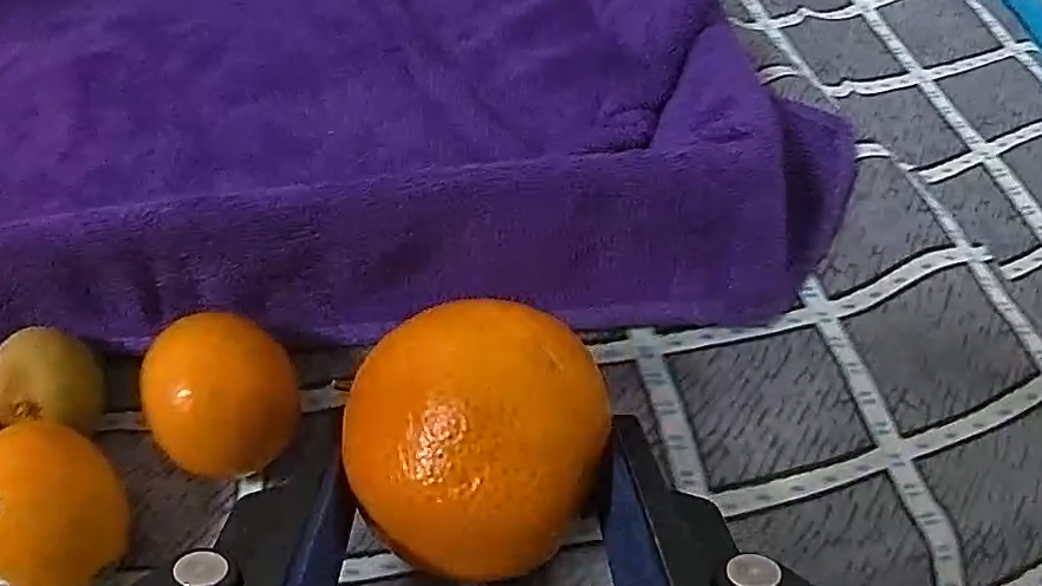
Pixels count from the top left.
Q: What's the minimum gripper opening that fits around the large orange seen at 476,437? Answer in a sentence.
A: The physical width of the large orange seen at 476,437 comes out to 0.037 m.
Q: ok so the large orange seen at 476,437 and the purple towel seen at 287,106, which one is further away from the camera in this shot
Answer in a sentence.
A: Out of the large orange seen at 476,437 and the purple towel seen at 287,106, the one further from the camera is the purple towel.
